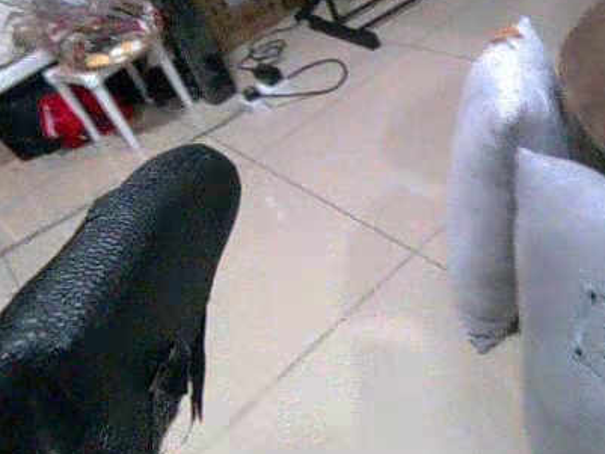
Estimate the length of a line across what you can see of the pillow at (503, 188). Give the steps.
True size ≈ 47.5 cm
Endpoints: (479, 350), (529, 23)
Size in pixels = √((529 - 479)² + (350 - 23)²) = 331 px
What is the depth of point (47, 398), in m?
0.056
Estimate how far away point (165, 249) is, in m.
0.073
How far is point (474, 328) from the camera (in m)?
0.900
